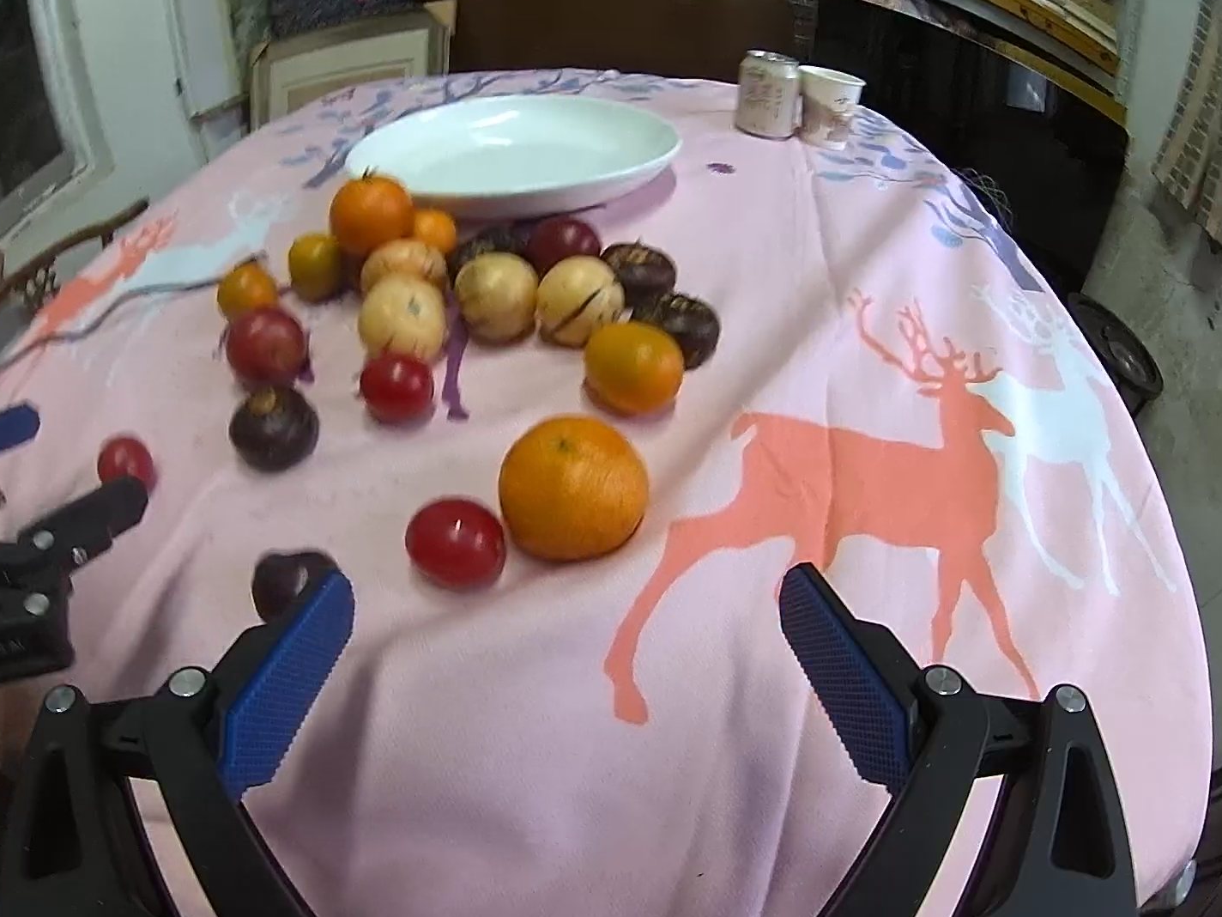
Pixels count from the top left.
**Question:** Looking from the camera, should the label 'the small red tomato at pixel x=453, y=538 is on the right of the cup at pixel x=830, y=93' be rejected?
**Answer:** yes

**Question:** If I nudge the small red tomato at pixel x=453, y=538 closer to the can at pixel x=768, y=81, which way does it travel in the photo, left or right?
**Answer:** right

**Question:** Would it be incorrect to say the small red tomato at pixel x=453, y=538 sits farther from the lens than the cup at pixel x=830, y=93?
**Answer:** yes

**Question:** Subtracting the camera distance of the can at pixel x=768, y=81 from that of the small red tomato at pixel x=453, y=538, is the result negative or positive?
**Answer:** negative

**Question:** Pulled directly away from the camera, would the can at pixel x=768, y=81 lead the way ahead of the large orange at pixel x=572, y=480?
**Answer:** yes

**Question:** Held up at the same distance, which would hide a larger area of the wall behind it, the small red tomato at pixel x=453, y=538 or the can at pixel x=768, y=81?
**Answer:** the can

